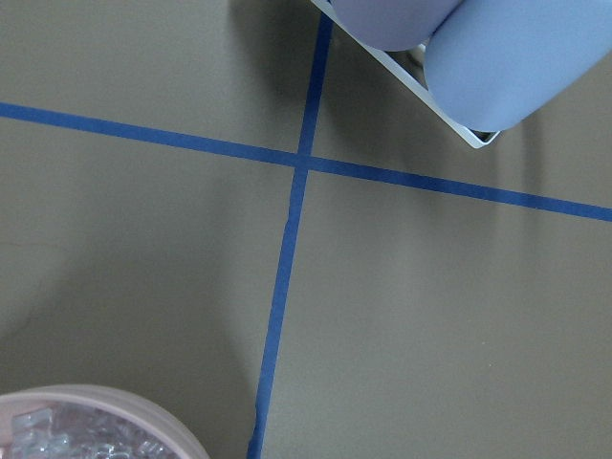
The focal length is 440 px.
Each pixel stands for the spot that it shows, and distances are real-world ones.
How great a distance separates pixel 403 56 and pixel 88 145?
0.238 m

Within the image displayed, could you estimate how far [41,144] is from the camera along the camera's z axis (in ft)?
1.033

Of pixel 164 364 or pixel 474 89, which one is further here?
pixel 164 364

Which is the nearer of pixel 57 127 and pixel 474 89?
pixel 474 89

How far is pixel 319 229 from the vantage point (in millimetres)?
328

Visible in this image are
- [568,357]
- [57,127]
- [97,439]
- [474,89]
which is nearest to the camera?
[474,89]

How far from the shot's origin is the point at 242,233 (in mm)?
324

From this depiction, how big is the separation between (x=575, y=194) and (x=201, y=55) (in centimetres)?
30.3

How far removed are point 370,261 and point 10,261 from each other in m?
0.258

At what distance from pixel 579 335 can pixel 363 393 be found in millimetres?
174

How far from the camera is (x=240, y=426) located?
320 mm

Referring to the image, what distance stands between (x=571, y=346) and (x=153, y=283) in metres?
0.319

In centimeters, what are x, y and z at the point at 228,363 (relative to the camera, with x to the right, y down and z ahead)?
(-5.7, 9.8, 32.1)

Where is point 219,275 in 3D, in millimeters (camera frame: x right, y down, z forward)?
(-64, 35, 322)

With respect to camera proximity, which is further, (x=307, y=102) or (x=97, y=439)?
(x=307, y=102)

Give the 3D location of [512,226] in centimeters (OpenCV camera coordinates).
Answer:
(15.7, -0.2, 33.8)

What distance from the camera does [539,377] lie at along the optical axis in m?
0.337

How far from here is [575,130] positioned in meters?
0.343

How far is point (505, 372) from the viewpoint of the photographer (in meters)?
0.335

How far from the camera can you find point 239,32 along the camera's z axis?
32.7cm

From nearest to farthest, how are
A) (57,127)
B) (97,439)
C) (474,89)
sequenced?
(474,89) → (97,439) → (57,127)

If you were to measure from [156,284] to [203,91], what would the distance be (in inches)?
5.70

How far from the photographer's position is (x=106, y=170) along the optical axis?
31.8 centimetres
